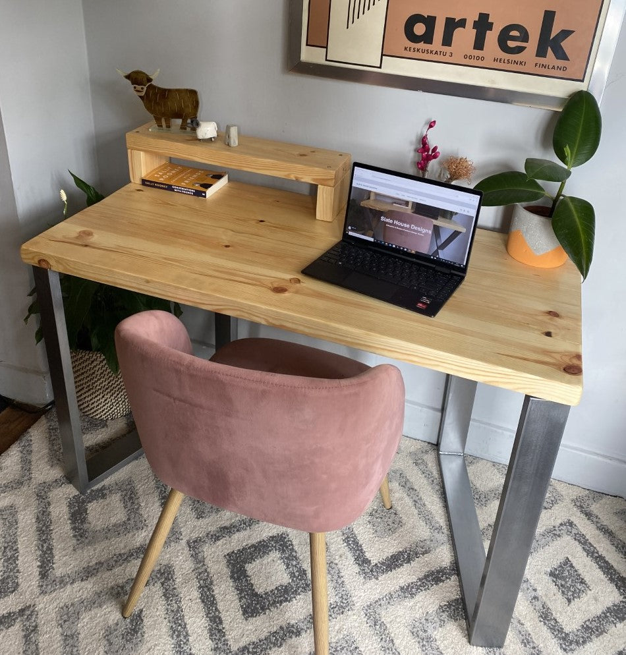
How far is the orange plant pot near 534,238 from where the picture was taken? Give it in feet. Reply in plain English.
7.4 feet from the camera.

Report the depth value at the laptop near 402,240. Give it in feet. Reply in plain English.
About 7.4 feet from the camera.

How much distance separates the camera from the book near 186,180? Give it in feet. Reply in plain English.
8.3 feet from the camera.

